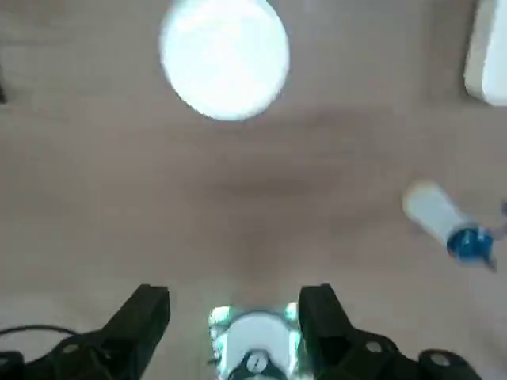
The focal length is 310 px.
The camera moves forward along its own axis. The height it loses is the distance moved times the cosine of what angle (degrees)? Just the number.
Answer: 23
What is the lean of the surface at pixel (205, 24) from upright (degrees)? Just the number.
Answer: 87
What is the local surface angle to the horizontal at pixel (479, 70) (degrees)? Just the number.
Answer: 81
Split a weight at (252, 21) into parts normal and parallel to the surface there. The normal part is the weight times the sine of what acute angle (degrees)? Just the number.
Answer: 69
